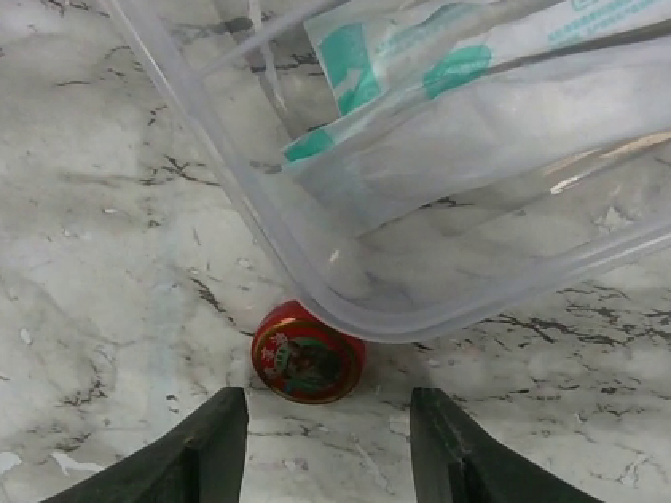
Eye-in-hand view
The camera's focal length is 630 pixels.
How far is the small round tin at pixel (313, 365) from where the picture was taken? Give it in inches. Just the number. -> 6
